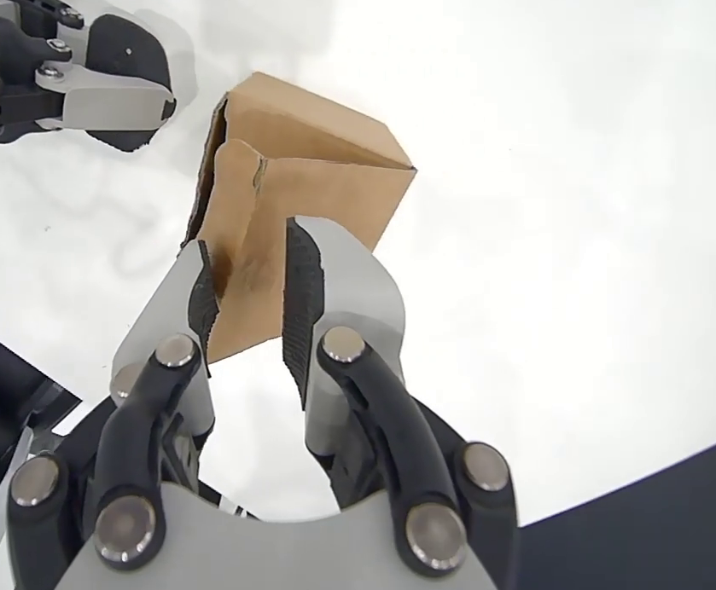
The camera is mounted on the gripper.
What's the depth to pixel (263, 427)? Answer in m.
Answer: 0.369m.
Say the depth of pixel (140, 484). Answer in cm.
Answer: 6.0cm.
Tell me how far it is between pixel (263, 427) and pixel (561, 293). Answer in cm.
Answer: 26.3cm.
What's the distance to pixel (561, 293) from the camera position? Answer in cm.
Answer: 30.1cm.
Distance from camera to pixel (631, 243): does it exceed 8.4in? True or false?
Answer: True.
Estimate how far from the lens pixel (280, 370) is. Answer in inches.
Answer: 13.1in.
